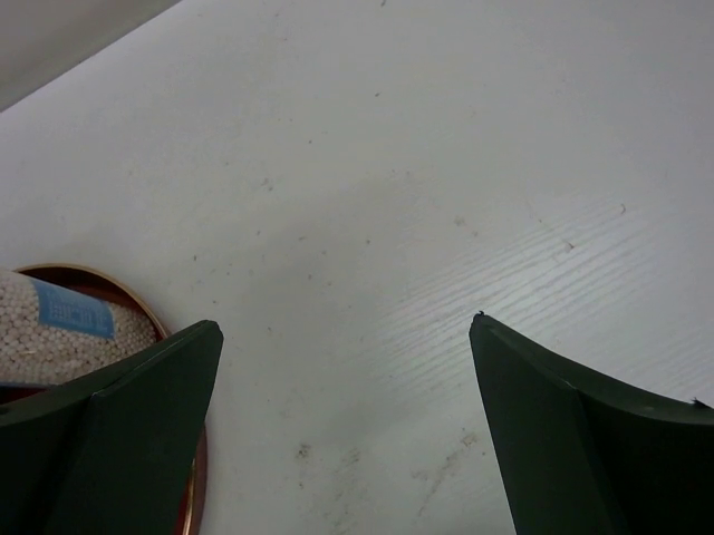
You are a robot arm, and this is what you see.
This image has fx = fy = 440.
Find the difference in distance from the camera, pixel (288,389) versus pixel (164,361). Roughly is fine.
Answer:
Around 17 cm
What's the z-distance of pixel (359,188) from the camera? Roughly is fine.
Answer:
Around 31 cm
From the camera's viewpoint, is pixel (446,492) closer in than pixel (299,21)? Return a boolean.
Answer:
True
How far into the scene is pixel (571,301), counting from the camera? Roughly is fine.
Answer:
Around 25 cm
distance camera pixel (565,182)
Roughly is fine.
Answer:
Around 27 cm
What's the as-the-crow-flies distance from pixel (565,182) to pixel (164,361)? Roughly is fine.
Answer:
Around 26 cm
